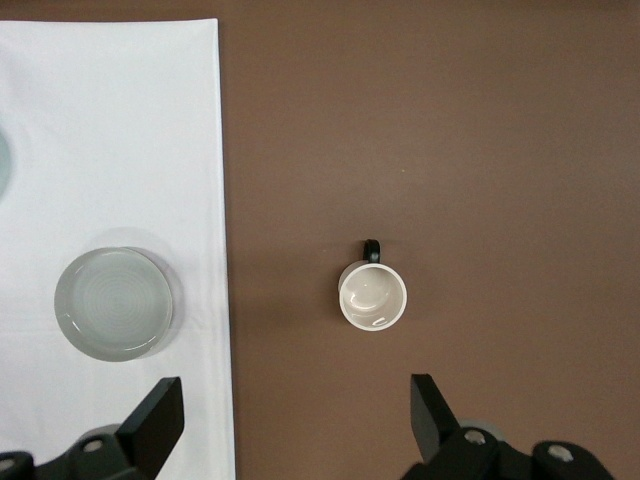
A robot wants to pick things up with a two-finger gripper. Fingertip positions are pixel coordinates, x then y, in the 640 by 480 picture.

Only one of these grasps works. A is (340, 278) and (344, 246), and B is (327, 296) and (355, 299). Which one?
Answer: B

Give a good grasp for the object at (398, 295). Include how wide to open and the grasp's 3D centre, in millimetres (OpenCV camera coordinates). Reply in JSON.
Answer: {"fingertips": [[360, 246], [364, 283]], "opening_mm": 56, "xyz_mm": [60, 36, 584]}

